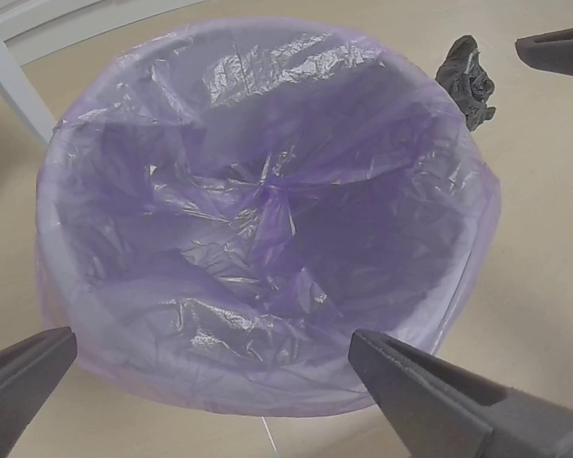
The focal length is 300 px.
Quick one: pixel 20,36 nearer the lens than pixel 213,440? Write 1 for yes and 0 for no.
0

Would pixel 441,131 be more than 20 centimetres from the camera in this shot? Write 1 for yes and 0 for no.
0

How far is pixel 213,440 to pixel 441,131? Reply in plain English.
The Euclidean distance from pixel 213,440 to pixel 441,131 measures 33.7 centimetres.

